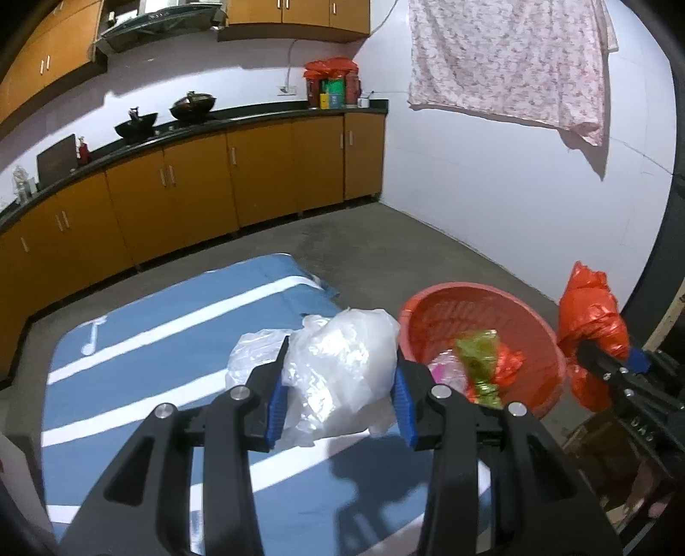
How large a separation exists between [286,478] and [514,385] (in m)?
0.409

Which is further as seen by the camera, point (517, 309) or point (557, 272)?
point (557, 272)

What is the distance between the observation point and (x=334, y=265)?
1.387 meters

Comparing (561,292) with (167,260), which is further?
(167,260)

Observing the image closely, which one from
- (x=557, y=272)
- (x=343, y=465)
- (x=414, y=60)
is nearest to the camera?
(x=343, y=465)

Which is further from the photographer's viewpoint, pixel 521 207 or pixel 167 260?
pixel 167 260

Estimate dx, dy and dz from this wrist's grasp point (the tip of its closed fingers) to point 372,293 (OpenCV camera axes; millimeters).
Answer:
(144, 27, 1073)

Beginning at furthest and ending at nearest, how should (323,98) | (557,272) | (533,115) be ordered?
(323,98) → (557,272) → (533,115)

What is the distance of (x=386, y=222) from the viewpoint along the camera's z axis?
1.812m

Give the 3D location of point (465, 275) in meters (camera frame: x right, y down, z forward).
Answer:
(0.670, -0.024, 1.310)

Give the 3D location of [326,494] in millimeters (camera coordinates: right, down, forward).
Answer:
(-13, 198, 182)

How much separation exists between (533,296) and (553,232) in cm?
36.3

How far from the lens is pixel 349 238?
5.339 feet

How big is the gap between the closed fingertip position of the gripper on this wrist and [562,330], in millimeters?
171

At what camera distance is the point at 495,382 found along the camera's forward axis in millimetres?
371

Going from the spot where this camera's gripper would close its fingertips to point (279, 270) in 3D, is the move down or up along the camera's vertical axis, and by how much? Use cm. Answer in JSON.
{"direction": "up", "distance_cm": 5.2}

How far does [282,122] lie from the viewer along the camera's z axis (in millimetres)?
1371

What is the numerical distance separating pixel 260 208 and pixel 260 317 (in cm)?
140.9

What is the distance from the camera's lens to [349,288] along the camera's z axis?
48.73 inches

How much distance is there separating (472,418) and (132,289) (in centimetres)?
173.3

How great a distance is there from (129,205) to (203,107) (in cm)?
74.0

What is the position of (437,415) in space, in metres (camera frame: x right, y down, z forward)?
(0.029, 0.041, 0.068)

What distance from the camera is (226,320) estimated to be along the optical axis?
14.37 inches

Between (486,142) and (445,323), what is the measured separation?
1242 millimetres

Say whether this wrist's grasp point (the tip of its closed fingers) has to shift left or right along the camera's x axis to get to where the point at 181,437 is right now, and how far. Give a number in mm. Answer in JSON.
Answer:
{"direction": "left", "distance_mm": 48}

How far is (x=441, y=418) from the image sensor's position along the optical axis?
67 mm

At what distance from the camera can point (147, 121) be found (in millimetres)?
1035
